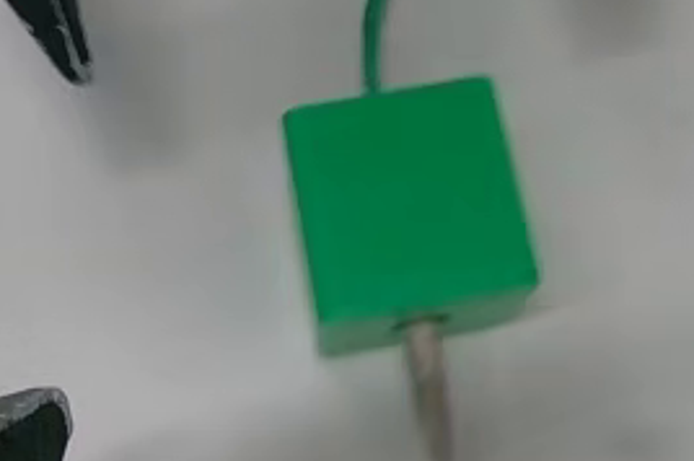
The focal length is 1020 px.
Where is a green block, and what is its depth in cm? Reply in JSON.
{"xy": [407, 192], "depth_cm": 13.0}
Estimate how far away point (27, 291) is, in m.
0.153
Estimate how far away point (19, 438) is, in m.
0.089
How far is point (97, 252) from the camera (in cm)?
15.4
